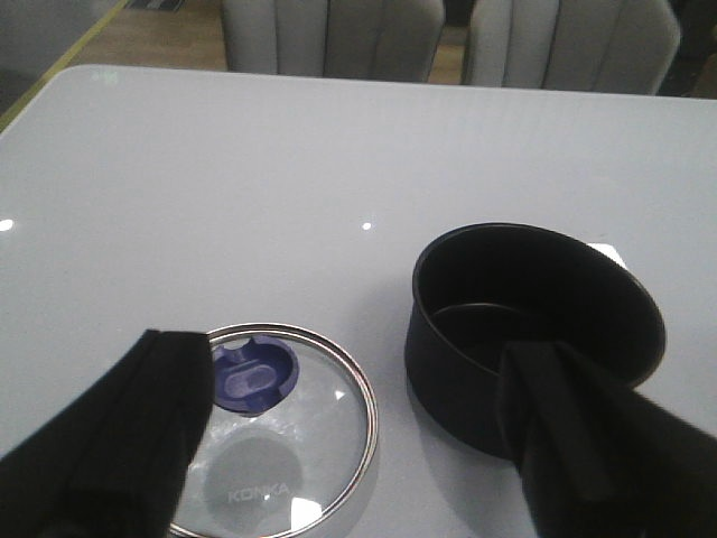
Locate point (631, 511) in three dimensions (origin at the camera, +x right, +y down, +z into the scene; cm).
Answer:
(3.7, 3.6, 7.5)

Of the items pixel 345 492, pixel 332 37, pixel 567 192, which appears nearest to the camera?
pixel 345 492

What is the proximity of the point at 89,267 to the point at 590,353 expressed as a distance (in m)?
0.43

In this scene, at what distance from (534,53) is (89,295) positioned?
44.61 inches

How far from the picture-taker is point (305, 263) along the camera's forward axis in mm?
514

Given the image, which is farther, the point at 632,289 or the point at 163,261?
the point at 163,261

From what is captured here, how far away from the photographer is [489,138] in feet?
2.46

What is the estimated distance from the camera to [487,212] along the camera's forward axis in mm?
610

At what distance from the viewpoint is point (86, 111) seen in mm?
704

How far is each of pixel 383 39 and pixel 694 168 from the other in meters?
0.71

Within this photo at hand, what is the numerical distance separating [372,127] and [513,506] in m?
0.52

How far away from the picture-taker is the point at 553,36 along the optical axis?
127.0cm

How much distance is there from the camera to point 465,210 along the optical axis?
24.02 inches

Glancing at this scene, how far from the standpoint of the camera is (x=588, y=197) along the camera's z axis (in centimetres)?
65.5

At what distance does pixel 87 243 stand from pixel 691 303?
1.859 ft

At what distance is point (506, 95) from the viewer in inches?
34.34

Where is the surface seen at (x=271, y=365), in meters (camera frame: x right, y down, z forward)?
(-0.058, 0.080, 0.361)

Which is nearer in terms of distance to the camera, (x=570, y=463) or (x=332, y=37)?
(x=570, y=463)

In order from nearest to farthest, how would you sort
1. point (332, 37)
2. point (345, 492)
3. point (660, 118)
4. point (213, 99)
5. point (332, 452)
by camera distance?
point (345, 492), point (332, 452), point (213, 99), point (660, 118), point (332, 37)

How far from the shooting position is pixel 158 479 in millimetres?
79

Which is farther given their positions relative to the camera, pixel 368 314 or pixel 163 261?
pixel 163 261

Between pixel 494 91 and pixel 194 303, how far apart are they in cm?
62.0

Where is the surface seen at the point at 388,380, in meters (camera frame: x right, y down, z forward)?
(0.022, 0.104, 0.417)
